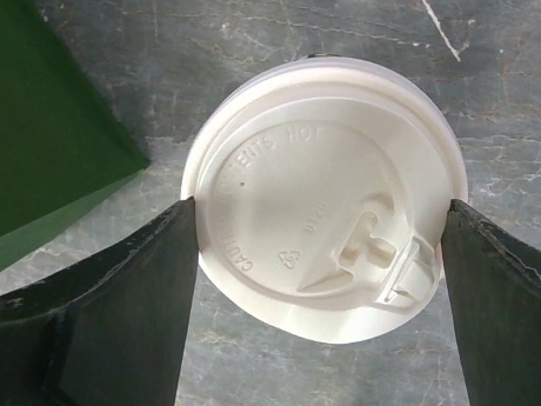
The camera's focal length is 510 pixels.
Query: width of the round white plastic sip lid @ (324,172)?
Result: 7.6 cm
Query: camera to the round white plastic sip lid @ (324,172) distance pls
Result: 14.2 cm
